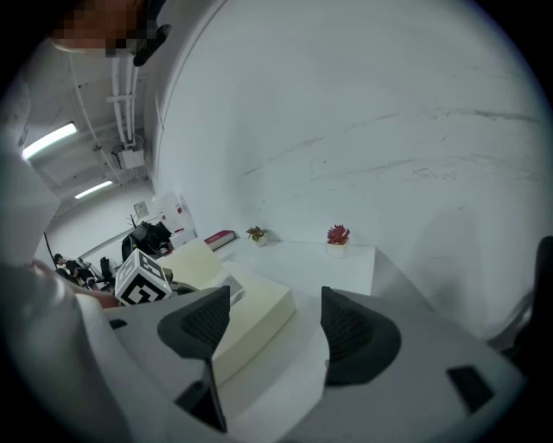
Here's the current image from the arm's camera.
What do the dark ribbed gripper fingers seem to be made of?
Black plastic or rubber
What's the depth of point (311, 339) in this frame, in cm?
16.1 cm.
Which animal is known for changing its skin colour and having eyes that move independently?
The chameleon is known for both of those things.
Depth to the spot at (251, 315), please. [cm]
17.0 cm.
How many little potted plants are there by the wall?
Two potted plants
For the log: distance between the spot at (251, 315) and point (247, 193), in cm?
47.0 cm.
What's the 3D distance point (187, 216) to point (365, 272), in cm?
160.7 cm.
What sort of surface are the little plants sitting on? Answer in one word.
Table
